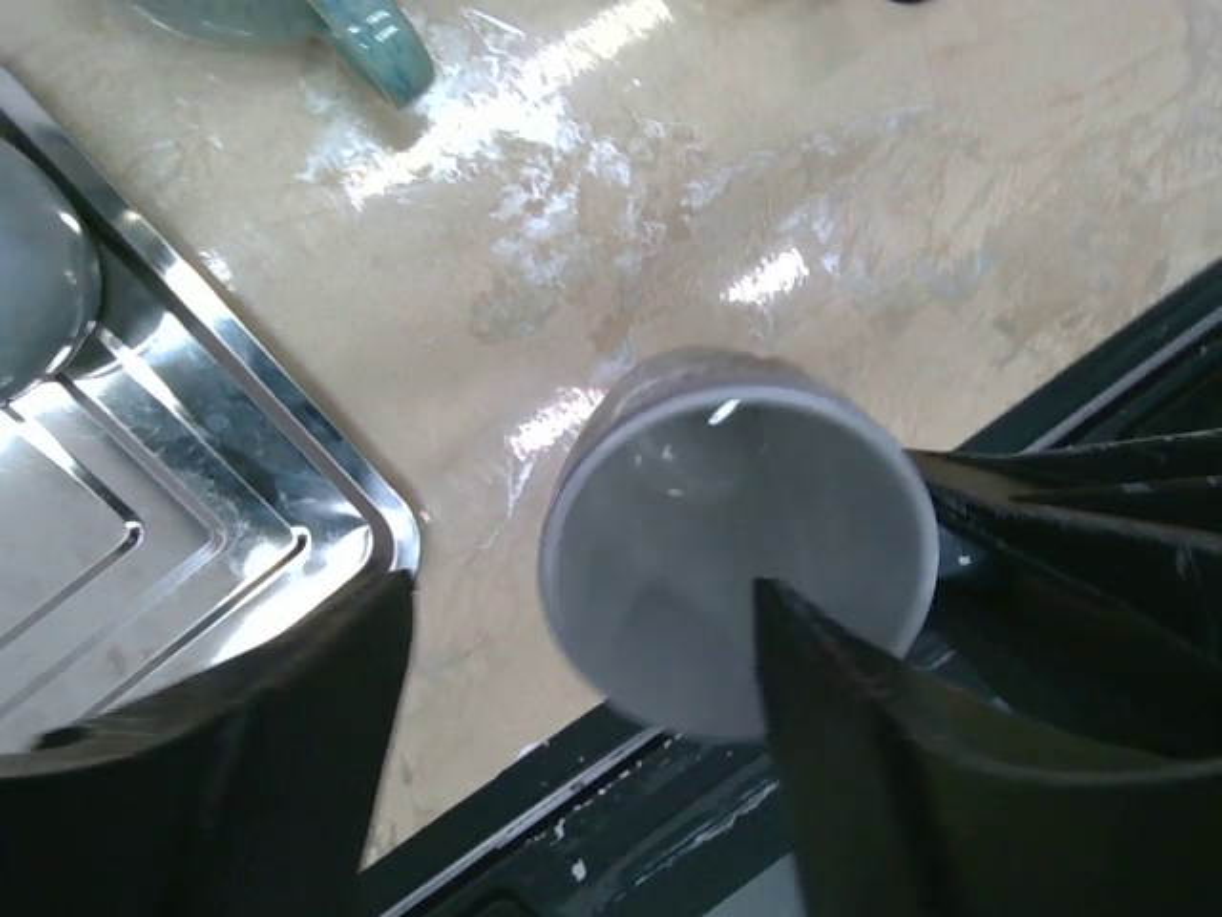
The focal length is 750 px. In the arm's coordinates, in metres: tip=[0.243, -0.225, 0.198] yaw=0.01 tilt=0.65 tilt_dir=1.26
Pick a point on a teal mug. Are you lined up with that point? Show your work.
Teal mug: at (371, 33)
Spot straight below the gripper: (582, 587)
Gap right in the picture ≈ -0.040 m
Gap up in the picture ≈ 0.129 m
Picture right, in the arm's axes = (cos(yaw), sin(yaw)) = (cos(0.01), sin(0.01)) = (1.000, 0.010)
Picture up, in the arm's axes = (-sin(yaw), cos(yaw)) = (-0.010, 1.000)
Move = gap right × picture right + gap up × picture up = -0.040 × (1.000, 0.010) + 0.129 × (-0.010, 1.000) = (-0.041, 0.129) m
Goal = tip + move = (0.243, -0.225) + (-0.041, 0.129) = (0.202, -0.096) m
Length of the move = √((-0.041)² + 0.129²) = 0.135 m
Lined up (within 0.02 m)? 0.135 ≥ 0.02, so no
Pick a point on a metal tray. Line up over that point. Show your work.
Metal tray: at (188, 505)
Spot straight below the gripper: (582, 587)
Gap right in the picture ≈ -0.125 m
Gap up in the picture ≈ -0.028 m (as if seen from straight overhead; perspective puts the point's pixel above the landing spot)
Picture right, in the arm's axes = (cos(yaw), sin(yaw)) = (cos(0.01), sin(0.01)) = (1.000, 0.010)
Picture up, in the arm's axes = (-sin(yaw), cos(yaw)) = (-0.010, 1.000)
Move = gap right × picture right + gap up × picture up = -0.125 × (1.000, 0.010) + (-0.028) × (-0.010, 1.000) = (-0.125, -0.029) m
Goal = tip + move = (0.243, -0.225) + (-0.125, -0.029) = (0.118, -0.254) m
Length of the move = √((-0.125)² + (-0.029)²) = 0.128 m
Lined up already (within 0.02 m)? 0.128 ≥ 0.02, so no
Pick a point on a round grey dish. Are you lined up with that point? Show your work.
Round grey dish: at (48, 256)
Spot straight below the gripper: (582, 587)
Gap right in the picture ≈ -0.133 m
Gap up in the picture ≈ 0.066 m
Picture right, in the arm's axes = (cos(yaw), sin(yaw)) = (cos(0.01), sin(0.01)) = (1.000, 0.010)
Picture up, in the arm's axes = (-sin(yaw), cos(yaw)) = (-0.010, 1.000)
Move = gap right × picture right + gap up × picture up = -0.133 × (1.000, 0.010) + 0.066 × (-0.010, 1.000) = (-0.134, 0.065) m
Goal = tip + move = (0.243, -0.225) + (-0.134, 0.065) = (0.109, -0.160) m
Length of the move = √((-0.134)² + 0.065²) = 0.149 m
Lined up (within 0.02 m)? 0.149 ≥ 0.02, so no
